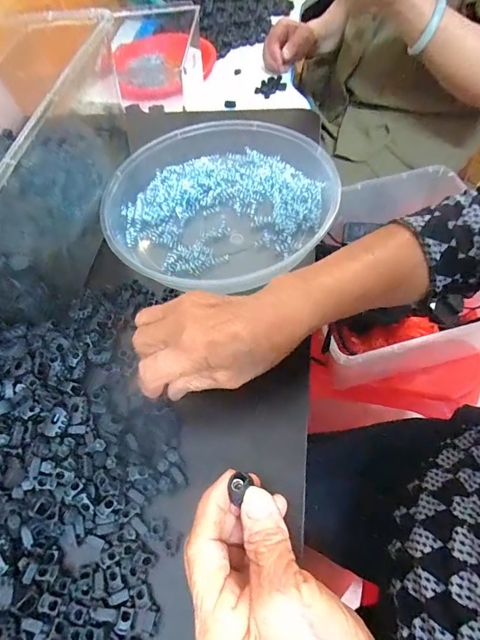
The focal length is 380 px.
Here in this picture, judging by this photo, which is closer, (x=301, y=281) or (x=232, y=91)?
(x=301, y=281)

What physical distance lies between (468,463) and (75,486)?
0.984 feet

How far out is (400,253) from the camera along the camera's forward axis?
0.946 feet

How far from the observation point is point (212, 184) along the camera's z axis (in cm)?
42.9

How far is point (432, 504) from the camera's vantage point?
11.52 inches

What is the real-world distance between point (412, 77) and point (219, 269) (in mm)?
531

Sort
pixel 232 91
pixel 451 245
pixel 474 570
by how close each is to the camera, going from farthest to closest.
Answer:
pixel 232 91, pixel 451 245, pixel 474 570

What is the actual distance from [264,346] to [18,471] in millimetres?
193

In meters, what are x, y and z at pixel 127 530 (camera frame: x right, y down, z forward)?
(-0.076, 0.142, 0.247)

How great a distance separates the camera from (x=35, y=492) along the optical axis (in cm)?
25.4

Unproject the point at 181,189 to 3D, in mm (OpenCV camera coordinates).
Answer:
(-65, -145, 426)

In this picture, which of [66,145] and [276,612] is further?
[66,145]

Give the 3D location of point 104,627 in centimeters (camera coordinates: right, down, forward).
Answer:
(-8.0, 18.1, 21.2)

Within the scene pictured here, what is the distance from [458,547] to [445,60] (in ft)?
2.172

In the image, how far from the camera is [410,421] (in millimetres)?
463

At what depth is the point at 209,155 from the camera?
17.86 inches

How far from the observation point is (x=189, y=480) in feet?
0.891

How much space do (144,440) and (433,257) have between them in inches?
10.16

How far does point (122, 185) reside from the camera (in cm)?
41.2

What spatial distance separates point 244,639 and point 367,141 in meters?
0.825

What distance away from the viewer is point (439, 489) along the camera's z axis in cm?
29.6

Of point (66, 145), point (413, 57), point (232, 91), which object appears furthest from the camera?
point (232, 91)

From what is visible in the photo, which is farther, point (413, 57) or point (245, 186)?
point (413, 57)
